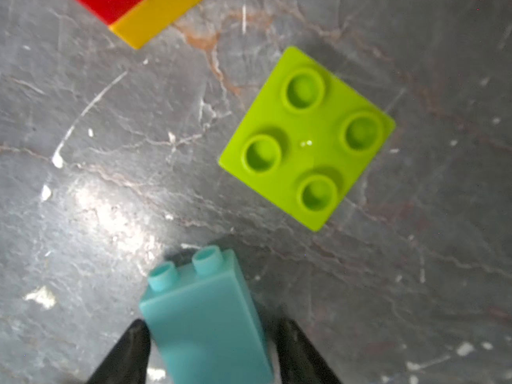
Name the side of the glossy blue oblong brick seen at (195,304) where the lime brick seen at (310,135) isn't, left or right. Left
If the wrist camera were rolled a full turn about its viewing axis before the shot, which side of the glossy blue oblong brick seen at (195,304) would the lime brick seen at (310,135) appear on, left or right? Right
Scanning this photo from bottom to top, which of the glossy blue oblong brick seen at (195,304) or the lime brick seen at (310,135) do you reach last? The lime brick
